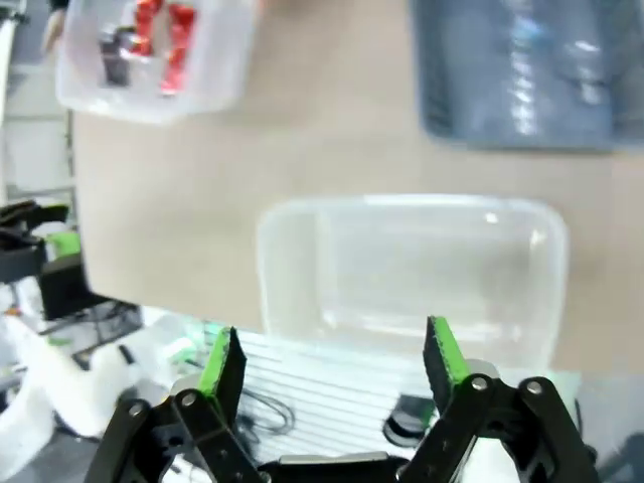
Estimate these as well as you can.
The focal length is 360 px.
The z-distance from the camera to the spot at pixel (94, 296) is 1.670 m.
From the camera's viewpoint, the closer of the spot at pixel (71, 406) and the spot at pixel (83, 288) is the spot at pixel (71, 406).
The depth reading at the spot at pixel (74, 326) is 2.281 m.
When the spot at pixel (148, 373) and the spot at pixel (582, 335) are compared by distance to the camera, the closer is the spot at pixel (582, 335).
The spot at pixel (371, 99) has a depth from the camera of 0.426 m.
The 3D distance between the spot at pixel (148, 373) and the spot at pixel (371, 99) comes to 0.766 m.
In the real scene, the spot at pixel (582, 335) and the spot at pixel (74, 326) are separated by 2.951 m, point to point.
